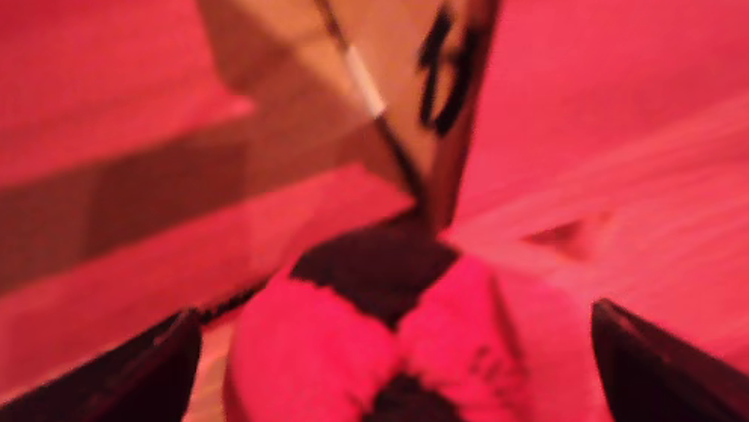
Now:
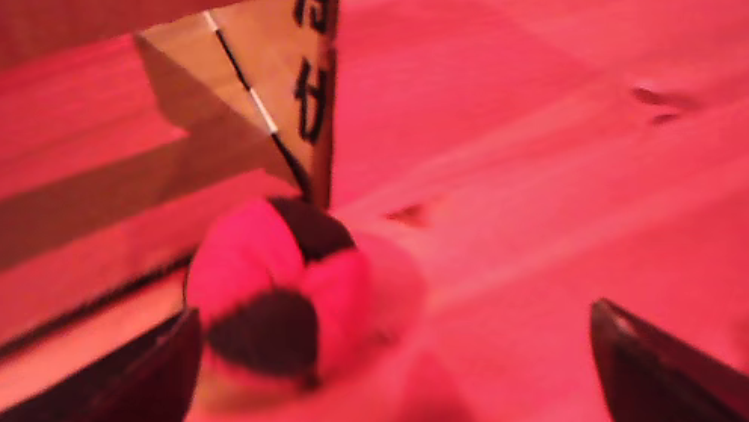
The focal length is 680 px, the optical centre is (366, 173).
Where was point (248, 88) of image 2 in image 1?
[346, 47]
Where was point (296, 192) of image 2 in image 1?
[406, 203]
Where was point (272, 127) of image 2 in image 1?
[377, 106]
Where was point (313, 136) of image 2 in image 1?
[442, 125]
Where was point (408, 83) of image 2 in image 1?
[553, 47]
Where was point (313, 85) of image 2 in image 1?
[454, 47]
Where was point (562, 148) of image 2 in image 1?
out of view
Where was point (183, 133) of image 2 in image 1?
[248, 111]
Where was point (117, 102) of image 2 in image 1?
[155, 60]
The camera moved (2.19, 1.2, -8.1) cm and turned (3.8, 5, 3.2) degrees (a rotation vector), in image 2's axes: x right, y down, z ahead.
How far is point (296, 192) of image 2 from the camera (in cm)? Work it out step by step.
In image 1: (406, 203)
Lens distortion: small
Corrected for the turn = (406, 203) rotated by (-3.8, -5, -3.2) degrees = (350, 248)
Disparity in y = 248 − 192 = 56 px
Pixels from centre = 248 − 173 = 75 px
Depth = (focal length × move down − pixels from centre × move ahead) / disparity = (680 × 1.2 − 75 × (-8.1)) / 56 = (816 − (-607.5)) / 56 = 1423.5 / 56 = 25.4 cm
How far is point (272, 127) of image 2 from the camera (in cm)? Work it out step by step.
In image 1: (377, 106)
Lens distortion: small
Corrected for the turn = (377, 106) rotated by (-3.8, -5, -3.2) degrees = (315, 152)
Disparity in x = 315 − 272 = 43 px
Pixels from centre = 315 − 366 = -51 px
Depth = (focal length × move right − pixels from centre × move ahead) / disparity = (680 × 2.19 − (-51) × (-8.1)) / 43 = (1489.2 − 413.1) / 43 = 1076.1 / 43 = 25.0 cm
